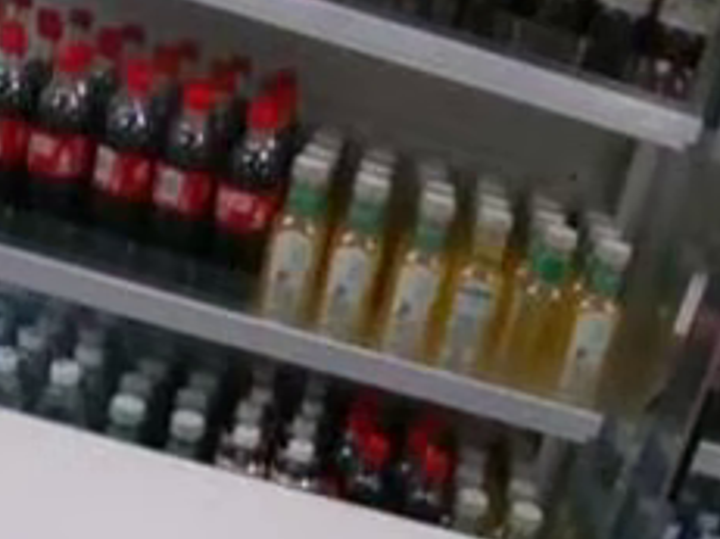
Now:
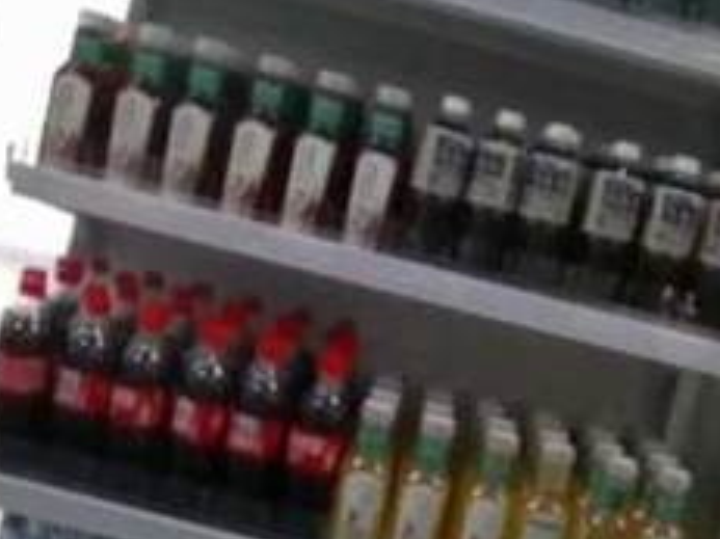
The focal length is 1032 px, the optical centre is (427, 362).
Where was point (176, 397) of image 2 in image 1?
[97, 145]
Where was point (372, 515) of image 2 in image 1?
[303, 276]
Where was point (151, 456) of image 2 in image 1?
[72, 207]
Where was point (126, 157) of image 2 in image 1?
out of view
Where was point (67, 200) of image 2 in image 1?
out of view
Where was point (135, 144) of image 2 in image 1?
out of view
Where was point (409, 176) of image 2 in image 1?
out of view
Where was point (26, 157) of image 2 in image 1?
out of view
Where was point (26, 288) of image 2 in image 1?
out of view
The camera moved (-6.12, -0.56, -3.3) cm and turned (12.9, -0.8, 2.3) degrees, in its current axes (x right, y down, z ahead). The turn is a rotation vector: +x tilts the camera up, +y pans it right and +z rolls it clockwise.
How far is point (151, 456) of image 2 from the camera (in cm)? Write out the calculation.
Match in image 1: (72, 207)
Lens distortion: small
Without the rotation = (72, 207) rotated by (-12.9, 0.8, -2.3) degrees = (89, 455)
Disparity in x = 89 - 151 = -62 px
Pixels from centre = 89 - 427 = -338 px
Depth = (focal length * move right - pixels from centre * move ahead) / disparity = (1032 * (-6.12) - (-338) * (-3.3)) / (-62) = (-6315.84 - 1115.4) / (-62) = -7431.24 / (-62) = 119.9 cm
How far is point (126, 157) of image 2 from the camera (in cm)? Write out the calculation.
Match in image 1: out of view, so can't triangulate
Depth: about 120.9 cm
